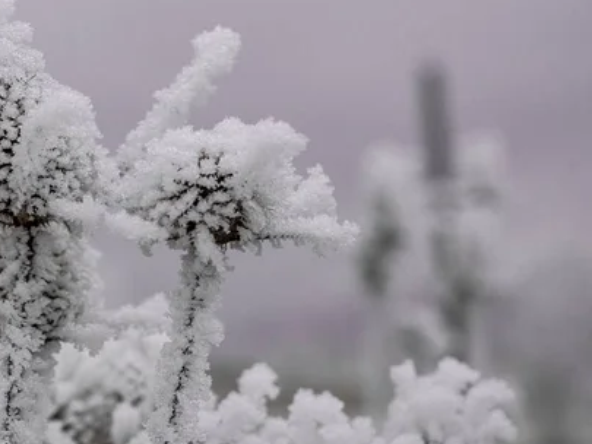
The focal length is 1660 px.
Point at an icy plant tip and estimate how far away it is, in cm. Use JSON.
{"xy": [234, 189], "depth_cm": 41.3}
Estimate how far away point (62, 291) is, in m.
0.452
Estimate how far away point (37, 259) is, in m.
0.444
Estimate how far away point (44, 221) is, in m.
0.436
